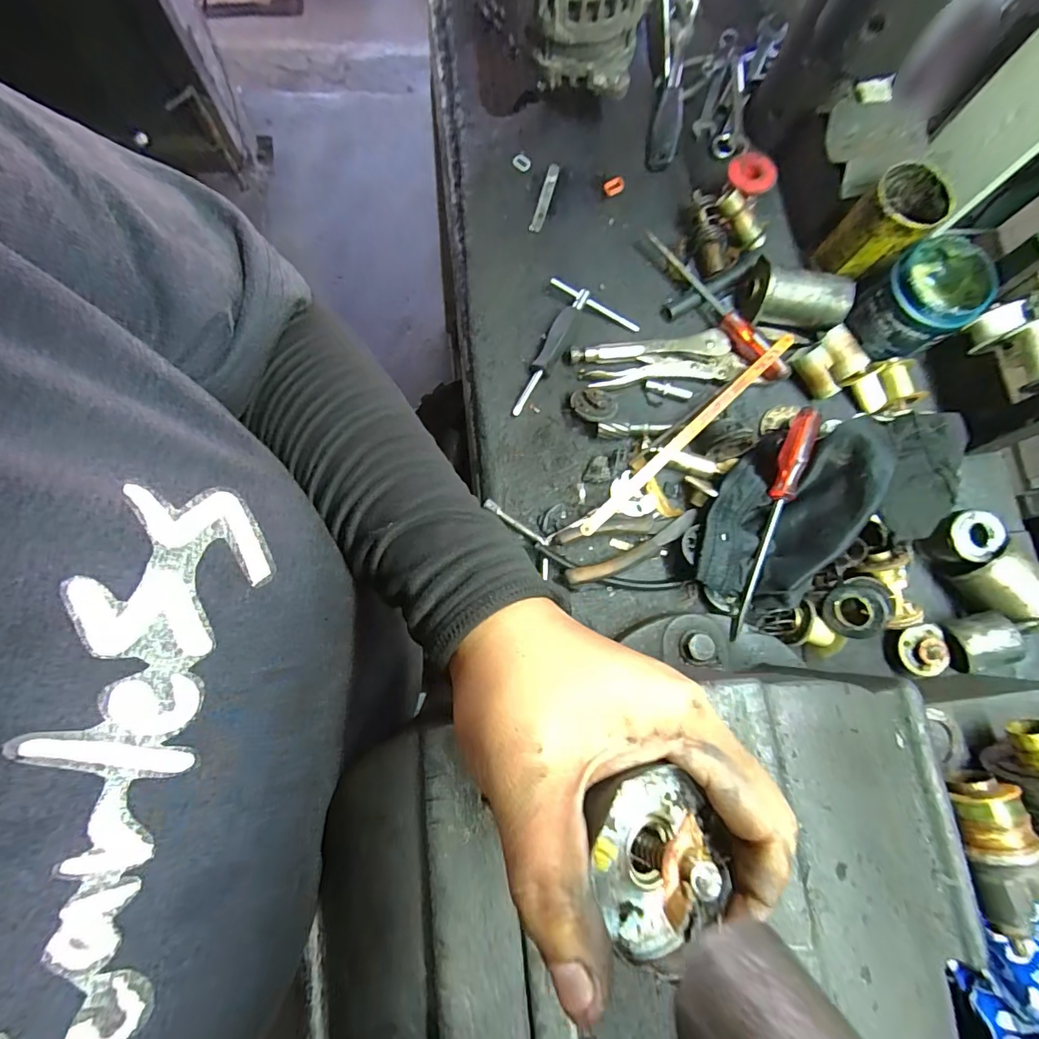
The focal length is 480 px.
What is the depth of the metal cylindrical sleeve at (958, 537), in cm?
48.6
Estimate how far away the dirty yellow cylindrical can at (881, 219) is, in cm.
50.9
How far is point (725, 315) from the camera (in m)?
0.524
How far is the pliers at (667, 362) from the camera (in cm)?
53.1
